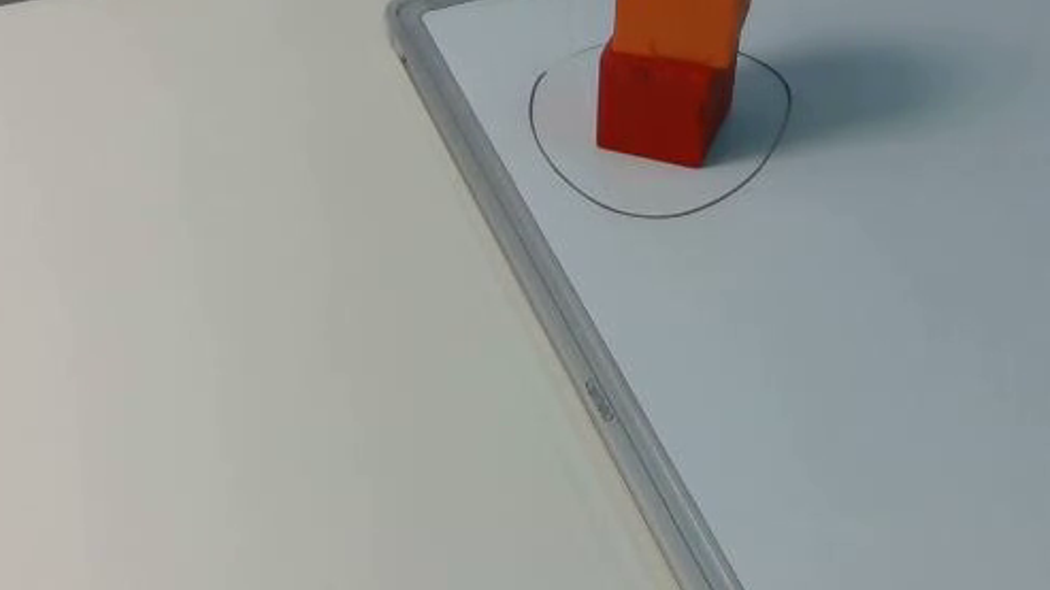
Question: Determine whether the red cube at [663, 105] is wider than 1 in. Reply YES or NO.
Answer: YES

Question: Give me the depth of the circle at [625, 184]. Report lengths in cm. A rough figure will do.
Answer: Close to 59 cm.

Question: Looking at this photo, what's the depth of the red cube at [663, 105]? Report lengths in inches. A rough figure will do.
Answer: Somewhere near 23 in.

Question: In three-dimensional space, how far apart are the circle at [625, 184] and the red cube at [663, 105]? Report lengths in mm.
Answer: roughly 39 mm

